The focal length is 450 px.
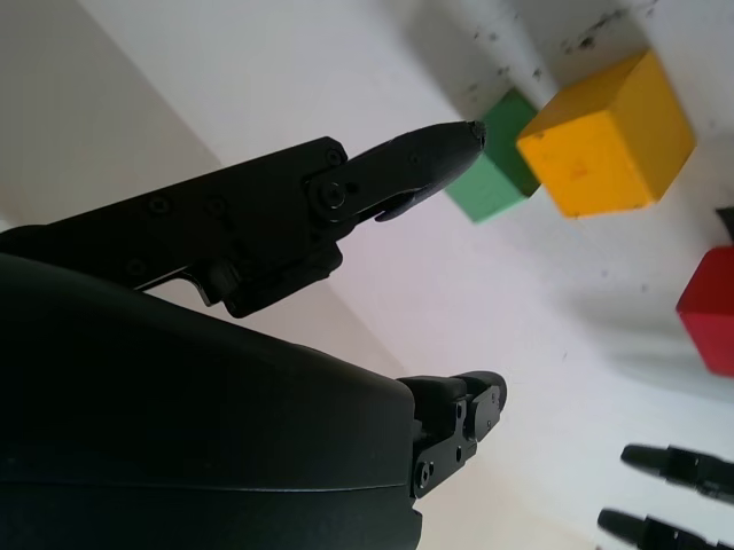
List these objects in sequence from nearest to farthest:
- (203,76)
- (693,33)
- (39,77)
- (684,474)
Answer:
(693,33), (684,474), (203,76), (39,77)

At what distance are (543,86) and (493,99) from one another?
1.29 inches

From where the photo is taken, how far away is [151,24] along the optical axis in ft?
1.59

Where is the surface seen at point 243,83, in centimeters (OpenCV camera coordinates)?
(-13.3, -19.2, 44.7)

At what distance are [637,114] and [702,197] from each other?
74mm

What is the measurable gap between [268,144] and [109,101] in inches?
11.43

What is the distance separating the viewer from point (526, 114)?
0.24 metres

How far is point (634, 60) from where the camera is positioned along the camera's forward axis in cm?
18.7

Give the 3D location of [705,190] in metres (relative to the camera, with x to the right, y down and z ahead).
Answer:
(0.159, -0.041, 0.216)

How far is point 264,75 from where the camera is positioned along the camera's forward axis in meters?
0.41

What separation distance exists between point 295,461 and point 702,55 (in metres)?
0.21

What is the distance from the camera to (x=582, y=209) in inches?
8.31

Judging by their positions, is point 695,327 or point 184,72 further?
point 184,72

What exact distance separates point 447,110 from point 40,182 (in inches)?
23.22

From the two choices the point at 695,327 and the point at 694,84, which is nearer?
the point at 694,84

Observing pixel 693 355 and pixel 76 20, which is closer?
pixel 693 355

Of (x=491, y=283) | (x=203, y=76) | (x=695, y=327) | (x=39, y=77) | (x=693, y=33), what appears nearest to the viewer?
(x=693, y=33)

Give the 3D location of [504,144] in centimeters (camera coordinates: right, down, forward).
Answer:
(6.7, -6.9, 23.7)

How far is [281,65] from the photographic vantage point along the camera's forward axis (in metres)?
0.38

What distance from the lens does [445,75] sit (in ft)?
0.89

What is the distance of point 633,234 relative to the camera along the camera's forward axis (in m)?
0.26

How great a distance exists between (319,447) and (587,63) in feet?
0.71

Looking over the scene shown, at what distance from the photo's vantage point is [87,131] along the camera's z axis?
2.032ft
